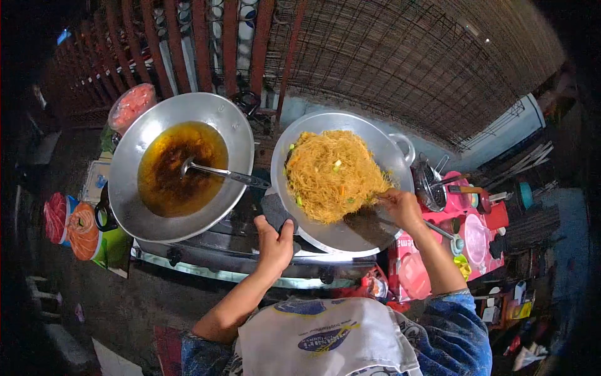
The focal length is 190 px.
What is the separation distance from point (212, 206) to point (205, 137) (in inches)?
7.80

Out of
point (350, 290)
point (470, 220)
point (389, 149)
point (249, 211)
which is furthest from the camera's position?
point (470, 220)

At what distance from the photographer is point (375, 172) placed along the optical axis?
19.87 inches

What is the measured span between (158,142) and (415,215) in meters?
0.66

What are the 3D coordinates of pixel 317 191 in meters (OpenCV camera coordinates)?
(0.021, -0.008, 0.408)

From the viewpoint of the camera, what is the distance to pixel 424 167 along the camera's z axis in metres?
0.70

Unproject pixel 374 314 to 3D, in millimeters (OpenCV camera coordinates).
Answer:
(98, 173, 229)

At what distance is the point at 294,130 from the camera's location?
0.45 meters

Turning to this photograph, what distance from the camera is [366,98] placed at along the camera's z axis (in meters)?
1.16

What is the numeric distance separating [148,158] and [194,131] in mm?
157

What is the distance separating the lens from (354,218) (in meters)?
0.49

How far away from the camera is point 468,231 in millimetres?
705

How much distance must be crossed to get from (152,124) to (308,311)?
22.55 inches

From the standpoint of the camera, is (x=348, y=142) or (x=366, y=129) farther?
(x=366, y=129)

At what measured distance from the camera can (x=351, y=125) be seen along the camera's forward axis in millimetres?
524

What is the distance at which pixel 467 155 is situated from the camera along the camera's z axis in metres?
1.43

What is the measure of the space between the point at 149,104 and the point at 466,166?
266.5 cm

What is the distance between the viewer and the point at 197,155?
432 mm

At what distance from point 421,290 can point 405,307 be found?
0.11 metres

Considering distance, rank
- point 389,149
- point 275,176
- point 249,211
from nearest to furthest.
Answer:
point 275,176 < point 249,211 < point 389,149

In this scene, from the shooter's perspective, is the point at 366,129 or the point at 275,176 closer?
the point at 275,176

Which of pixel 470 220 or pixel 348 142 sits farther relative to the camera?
pixel 470 220

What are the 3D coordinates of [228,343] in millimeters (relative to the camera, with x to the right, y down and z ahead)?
(-134, 251, 234)
